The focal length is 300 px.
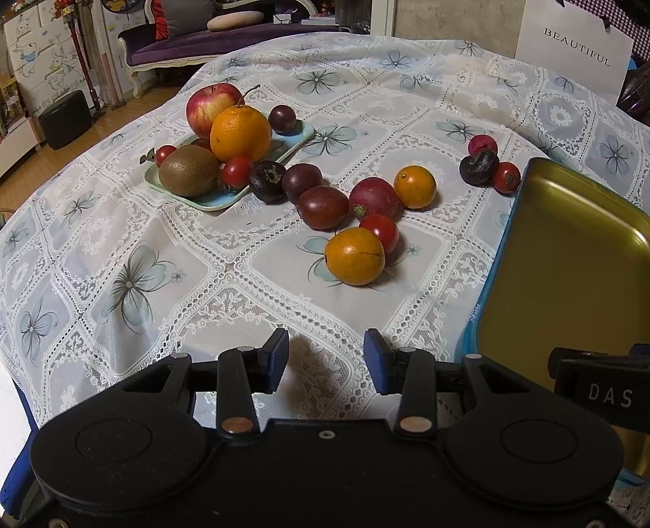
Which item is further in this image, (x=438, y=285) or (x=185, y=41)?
(x=185, y=41)

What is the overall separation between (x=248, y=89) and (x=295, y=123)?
5.60 inches

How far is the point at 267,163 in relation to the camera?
27.5cm

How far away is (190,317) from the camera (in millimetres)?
194

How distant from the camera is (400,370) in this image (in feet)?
0.33

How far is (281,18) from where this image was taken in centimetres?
118.7

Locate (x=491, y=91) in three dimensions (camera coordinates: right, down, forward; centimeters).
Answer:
(26.5, -28.3, 38.4)

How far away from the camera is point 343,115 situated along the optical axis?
0.38 m

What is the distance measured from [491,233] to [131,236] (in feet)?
1.10

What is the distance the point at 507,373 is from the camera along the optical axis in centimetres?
7.8

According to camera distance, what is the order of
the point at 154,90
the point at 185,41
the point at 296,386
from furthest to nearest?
the point at 154,90 > the point at 185,41 > the point at 296,386

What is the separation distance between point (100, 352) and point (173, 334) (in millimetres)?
67

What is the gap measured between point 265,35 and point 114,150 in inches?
44.17

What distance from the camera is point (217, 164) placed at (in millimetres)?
279

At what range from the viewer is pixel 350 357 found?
6.59 inches

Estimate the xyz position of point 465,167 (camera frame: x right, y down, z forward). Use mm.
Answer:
(138, -100, 275)

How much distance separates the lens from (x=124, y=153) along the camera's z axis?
37.3 cm

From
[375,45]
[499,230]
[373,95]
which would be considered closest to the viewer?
[499,230]

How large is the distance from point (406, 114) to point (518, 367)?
1.170 feet

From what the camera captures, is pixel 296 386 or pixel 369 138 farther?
pixel 369 138

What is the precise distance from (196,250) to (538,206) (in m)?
0.34

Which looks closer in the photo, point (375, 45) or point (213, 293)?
point (213, 293)

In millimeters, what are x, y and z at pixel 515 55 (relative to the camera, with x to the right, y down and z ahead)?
(476, -538, 523)
